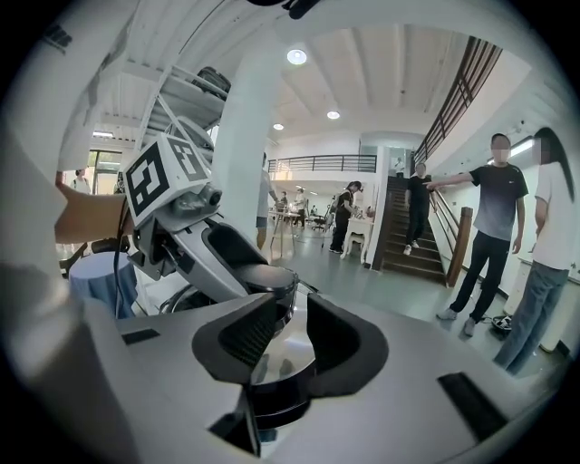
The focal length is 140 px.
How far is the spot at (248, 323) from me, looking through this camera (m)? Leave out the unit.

0.071

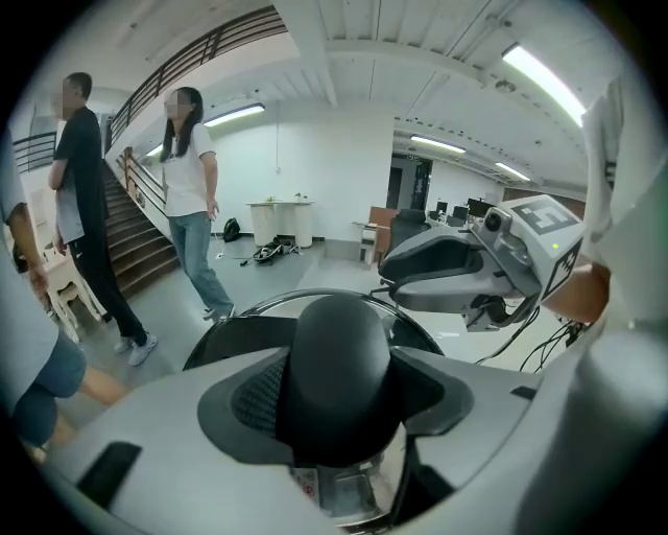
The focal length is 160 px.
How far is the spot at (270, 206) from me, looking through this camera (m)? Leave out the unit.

2.439

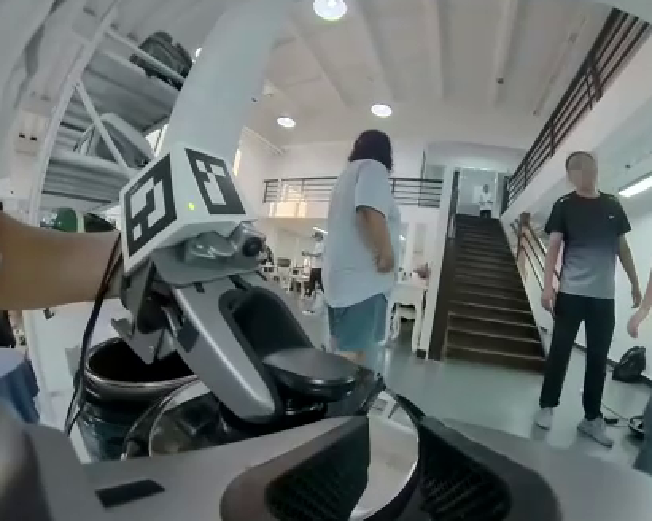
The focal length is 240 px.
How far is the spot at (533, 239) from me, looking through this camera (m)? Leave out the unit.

3.036

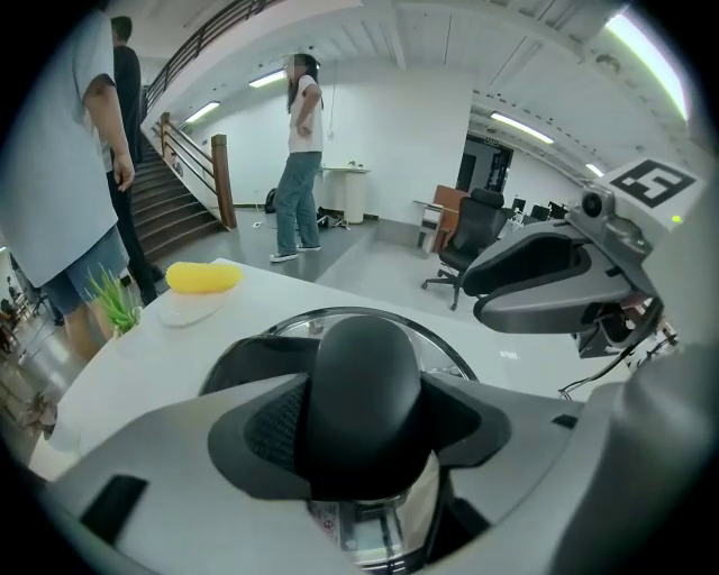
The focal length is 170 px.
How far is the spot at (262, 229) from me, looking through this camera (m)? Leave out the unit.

2.013

